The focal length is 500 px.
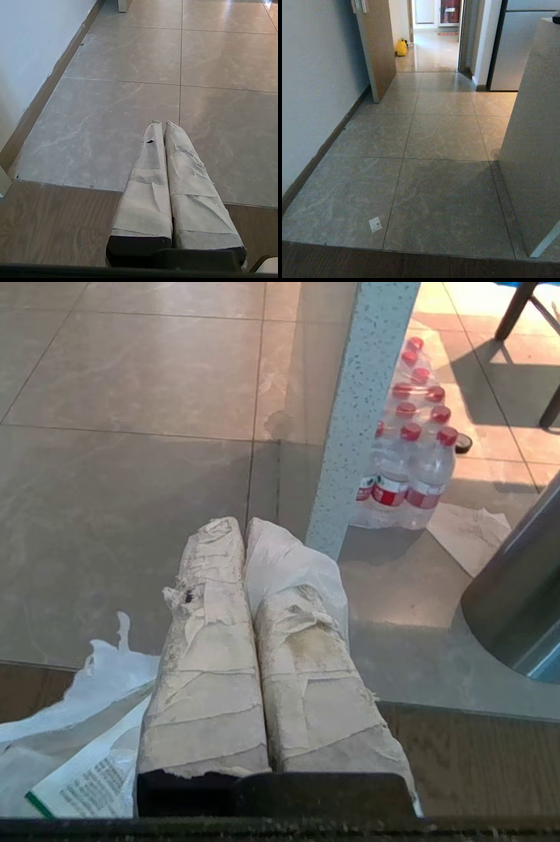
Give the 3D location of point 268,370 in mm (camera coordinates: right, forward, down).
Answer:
(-37, 1410, -529)

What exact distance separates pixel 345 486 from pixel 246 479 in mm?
642

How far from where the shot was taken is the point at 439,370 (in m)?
1.481

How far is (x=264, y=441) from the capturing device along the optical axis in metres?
1.204

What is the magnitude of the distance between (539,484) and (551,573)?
1.714ft

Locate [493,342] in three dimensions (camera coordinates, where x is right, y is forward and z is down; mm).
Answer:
(623, 1615, -651)

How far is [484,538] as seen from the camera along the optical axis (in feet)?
3.510

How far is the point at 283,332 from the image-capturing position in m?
1.563

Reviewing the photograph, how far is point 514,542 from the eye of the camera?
0.822 metres

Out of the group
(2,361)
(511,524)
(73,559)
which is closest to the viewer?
(73,559)

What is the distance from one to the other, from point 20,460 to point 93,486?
0.653ft

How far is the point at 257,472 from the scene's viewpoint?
1127 millimetres

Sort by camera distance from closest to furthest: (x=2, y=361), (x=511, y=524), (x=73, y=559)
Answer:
(x=73, y=559), (x=511, y=524), (x=2, y=361)

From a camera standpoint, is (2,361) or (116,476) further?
(2,361)

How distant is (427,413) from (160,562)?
1.832ft

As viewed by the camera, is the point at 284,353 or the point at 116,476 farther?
the point at 284,353

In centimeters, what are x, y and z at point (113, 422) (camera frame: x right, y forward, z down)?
(-41.0, 119.2, -34.4)

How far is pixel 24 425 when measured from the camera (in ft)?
3.775

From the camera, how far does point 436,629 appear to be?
915 millimetres

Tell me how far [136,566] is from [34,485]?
1.075 feet

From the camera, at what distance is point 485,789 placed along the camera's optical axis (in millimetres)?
754

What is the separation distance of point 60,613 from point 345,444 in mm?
609

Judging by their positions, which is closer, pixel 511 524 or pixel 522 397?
pixel 511 524
